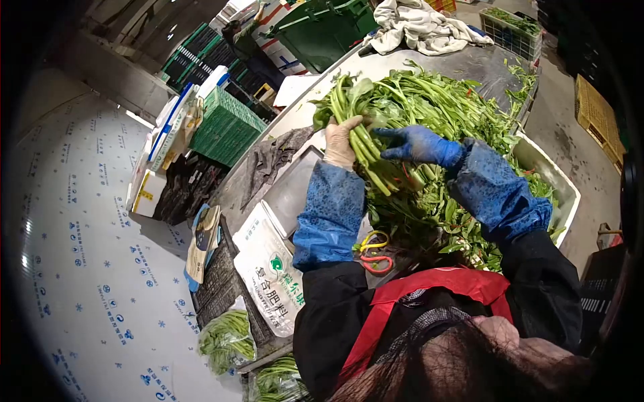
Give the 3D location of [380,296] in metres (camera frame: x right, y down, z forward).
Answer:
(0.095, 0.155, 0.301)

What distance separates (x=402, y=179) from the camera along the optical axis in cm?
42.3

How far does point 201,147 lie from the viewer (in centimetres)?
128.0

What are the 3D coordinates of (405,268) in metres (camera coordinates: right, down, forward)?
(0.251, 0.204, 0.565)

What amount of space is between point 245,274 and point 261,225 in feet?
0.841

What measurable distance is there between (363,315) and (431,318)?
4.04 inches

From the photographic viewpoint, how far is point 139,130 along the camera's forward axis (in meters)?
2.010

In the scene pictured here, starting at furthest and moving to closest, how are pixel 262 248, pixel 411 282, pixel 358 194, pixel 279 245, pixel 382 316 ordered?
pixel 262 248
pixel 279 245
pixel 358 194
pixel 411 282
pixel 382 316

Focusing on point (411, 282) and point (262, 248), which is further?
point (262, 248)

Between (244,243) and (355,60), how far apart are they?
1293mm

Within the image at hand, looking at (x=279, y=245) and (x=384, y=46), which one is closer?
(x=279, y=245)

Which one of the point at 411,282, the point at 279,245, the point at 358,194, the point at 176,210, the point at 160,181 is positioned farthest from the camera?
the point at 176,210

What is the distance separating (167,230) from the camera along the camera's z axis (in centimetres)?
152.0

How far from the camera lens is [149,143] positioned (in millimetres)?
1169

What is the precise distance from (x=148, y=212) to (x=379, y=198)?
67.30 inches

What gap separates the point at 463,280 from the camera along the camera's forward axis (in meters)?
0.239

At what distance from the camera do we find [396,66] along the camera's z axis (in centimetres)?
90.9

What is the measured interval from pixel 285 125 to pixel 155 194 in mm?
1129

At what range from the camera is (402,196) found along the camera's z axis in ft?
1.937

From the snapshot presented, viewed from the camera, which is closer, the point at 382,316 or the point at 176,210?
the point at 382,316

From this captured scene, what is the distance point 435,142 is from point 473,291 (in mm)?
235

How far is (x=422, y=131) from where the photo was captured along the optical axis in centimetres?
30.2

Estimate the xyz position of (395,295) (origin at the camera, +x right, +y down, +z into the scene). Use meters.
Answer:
(0.110, 0.141, 0.270)
